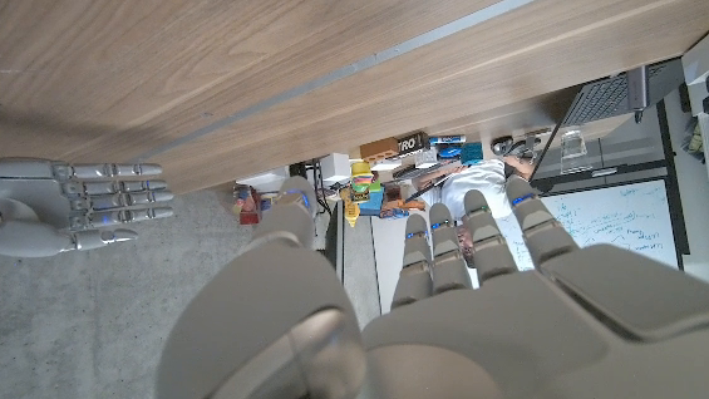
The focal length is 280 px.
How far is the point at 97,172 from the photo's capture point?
40.5 cm

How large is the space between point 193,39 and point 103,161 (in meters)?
0.45

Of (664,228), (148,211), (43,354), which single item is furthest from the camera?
(664,228)

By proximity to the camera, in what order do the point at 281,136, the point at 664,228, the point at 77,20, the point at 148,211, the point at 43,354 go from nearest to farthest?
the point at 77,20
the point at 148,211
the point at 281,136
the point at 43,354
the point at 664,228

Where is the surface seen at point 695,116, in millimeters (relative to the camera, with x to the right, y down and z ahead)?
(1959, -439, 1488)

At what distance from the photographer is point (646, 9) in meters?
0.32

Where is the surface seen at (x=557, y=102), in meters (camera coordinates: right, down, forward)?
(0.503, -0.219, 0.667)

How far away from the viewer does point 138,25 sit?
280 mm

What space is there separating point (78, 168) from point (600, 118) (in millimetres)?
1201

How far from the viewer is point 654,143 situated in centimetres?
166.3

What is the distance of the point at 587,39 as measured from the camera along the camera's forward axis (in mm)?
363

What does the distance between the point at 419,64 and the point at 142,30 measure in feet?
0.98

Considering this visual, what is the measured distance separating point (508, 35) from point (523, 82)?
150mm

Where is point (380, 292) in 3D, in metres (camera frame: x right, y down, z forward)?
(0.251, 0.796, 2.500)

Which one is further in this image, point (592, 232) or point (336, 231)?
point (592, 232)

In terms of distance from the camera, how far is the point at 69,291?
75.4 centimetres

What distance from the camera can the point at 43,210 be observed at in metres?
0.37

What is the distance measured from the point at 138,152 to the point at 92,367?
1.955 ft

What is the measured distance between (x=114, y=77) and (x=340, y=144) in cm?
38.5

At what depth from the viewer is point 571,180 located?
1.73 metres

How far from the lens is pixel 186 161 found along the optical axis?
0.64m

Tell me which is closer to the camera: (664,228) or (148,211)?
(148,211)

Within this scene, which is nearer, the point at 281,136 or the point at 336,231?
the point at 281,136
